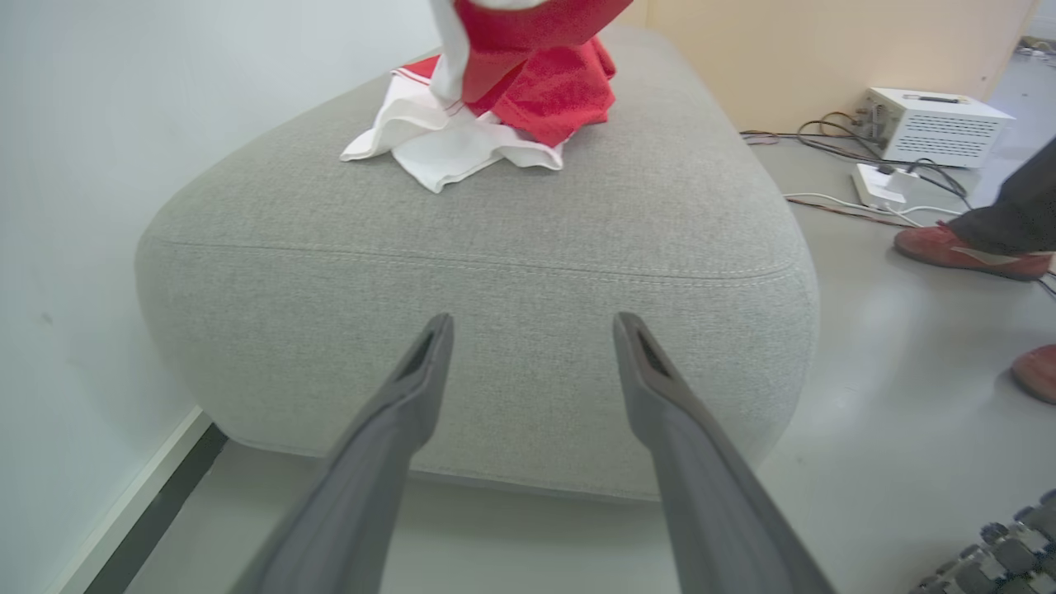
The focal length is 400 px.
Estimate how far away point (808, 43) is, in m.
1.11
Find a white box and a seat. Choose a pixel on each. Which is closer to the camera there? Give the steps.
White box: pixel (931, 124), depth ≈ 102.0 cm
Seat: pixel (496, 272), depth ≈ 26.1 cm
Compare the depths: 26.1 < 102.0
Answer: seat
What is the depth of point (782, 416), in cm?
28.1
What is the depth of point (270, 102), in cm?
54.7
